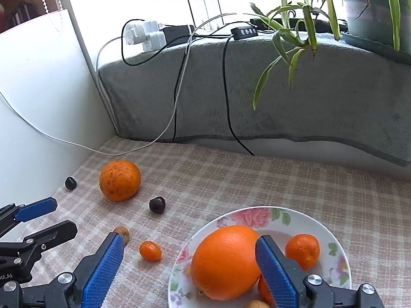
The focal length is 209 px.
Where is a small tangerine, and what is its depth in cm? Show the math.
Position in the image: (150, 251)
Endpoints: (138, 247), (161, 255)
Span in the image = sqrt((161 - 138)^2 + (255 - 247)^2) = 24 px
Actual span: about 3.0 cm
Depth = focal length * actual span / span in the image = 209 * 3.0 / 24 = 26.1 cm
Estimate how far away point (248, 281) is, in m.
0.155
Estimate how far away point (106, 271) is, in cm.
8.7
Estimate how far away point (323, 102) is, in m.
0.242
